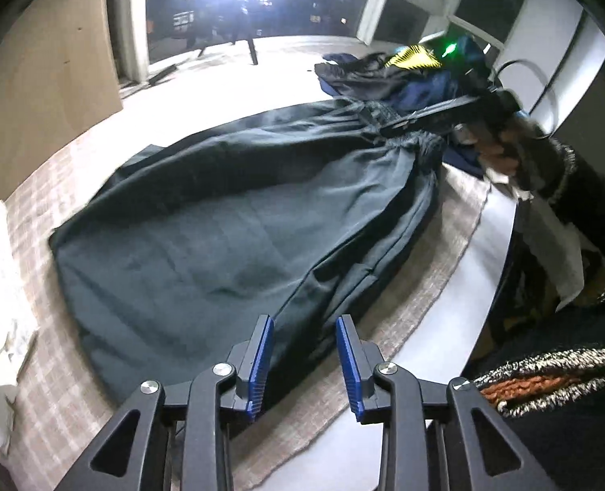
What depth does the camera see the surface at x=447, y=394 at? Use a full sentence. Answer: From the lens, the surface at x=447, y=394 is about 62 mm away.
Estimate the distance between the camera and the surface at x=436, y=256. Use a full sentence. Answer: In camera coordinates, the surface at x=436, y=256 has a depth of 251 mm.
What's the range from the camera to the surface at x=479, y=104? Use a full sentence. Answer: Judging by eye, the surface at x=479, y=104 is 174 mm from the camera.
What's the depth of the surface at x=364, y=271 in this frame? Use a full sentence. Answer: The estimated depth of the surface at x=364, y=271 from the camera is 207 mm.
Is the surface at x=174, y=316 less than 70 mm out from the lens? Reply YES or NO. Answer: NO
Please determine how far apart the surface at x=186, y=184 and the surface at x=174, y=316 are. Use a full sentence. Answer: The direct distance between the surface at x=186, y=184 and the surface at x=174, y=316 works out to 125 mm.
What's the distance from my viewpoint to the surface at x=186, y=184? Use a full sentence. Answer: The distance between the lens and the surface at x=186, y=184 is 218 mm.
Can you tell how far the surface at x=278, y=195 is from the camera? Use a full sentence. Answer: The surface at x=278, y=195 appears at a camera distance of 243 mm.
